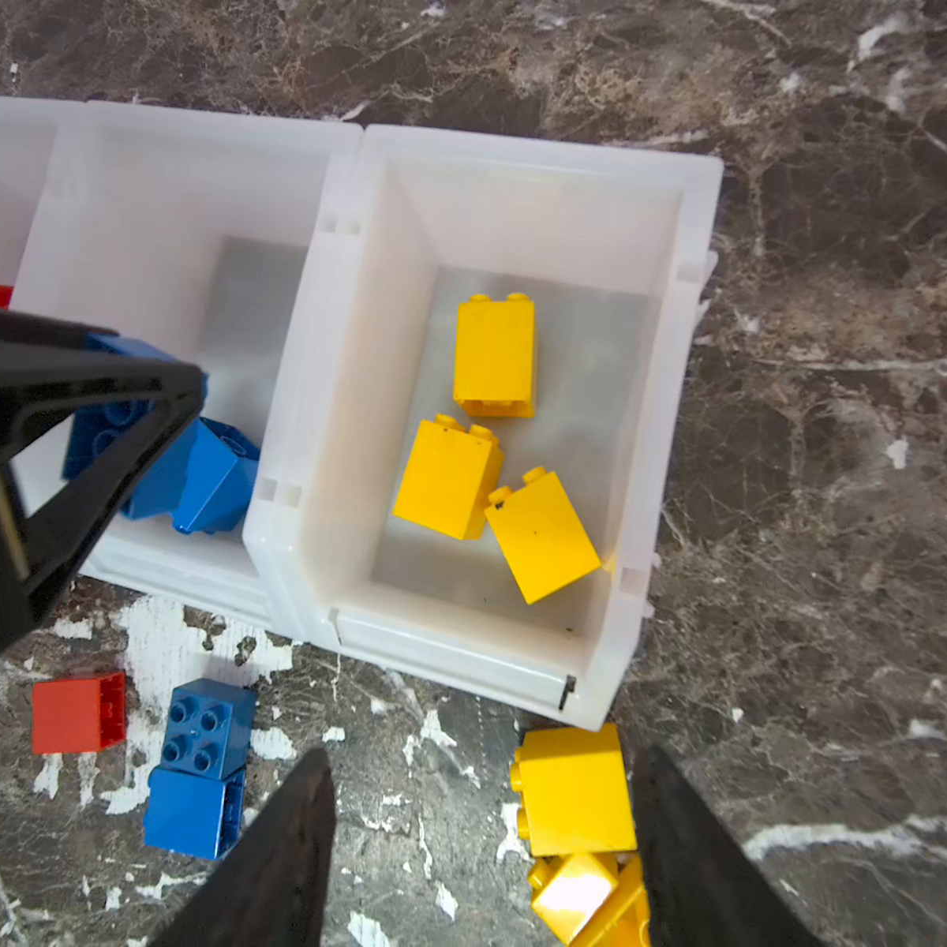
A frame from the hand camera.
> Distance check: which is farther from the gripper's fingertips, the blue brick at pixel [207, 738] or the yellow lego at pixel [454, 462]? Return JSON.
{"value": "blue brick"}
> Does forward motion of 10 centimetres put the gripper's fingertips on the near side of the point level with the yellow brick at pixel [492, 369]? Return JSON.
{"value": true}
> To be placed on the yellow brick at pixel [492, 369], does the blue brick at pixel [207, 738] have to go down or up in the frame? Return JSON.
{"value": "up"}
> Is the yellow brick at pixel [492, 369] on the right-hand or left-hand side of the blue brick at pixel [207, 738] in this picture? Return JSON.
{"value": "right"}
